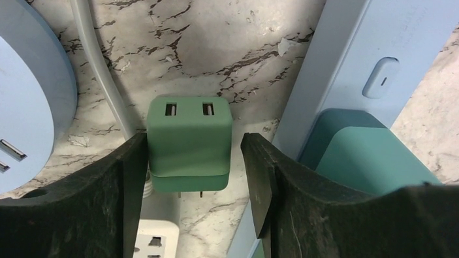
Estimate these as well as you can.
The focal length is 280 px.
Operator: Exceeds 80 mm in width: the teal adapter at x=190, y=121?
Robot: no
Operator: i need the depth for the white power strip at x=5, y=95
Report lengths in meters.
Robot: 0.109 m
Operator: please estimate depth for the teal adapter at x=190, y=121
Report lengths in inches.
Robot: 5.2 in
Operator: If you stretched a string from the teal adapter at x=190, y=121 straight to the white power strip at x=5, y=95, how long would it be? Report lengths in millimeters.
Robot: 75 mm
